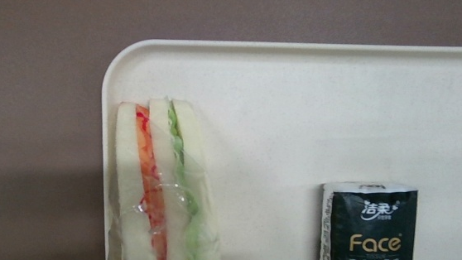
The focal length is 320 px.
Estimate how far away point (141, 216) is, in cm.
15.1
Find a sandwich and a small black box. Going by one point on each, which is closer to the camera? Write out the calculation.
Sandwich: at (170, 239), depth ≈ 14.7 cm
Small black box: at (368, 219), depth ≈ 19.7 cm
Depths: 14.7 < 19.7
Answer: sandwich
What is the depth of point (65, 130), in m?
0.218
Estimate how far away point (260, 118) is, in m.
0.217
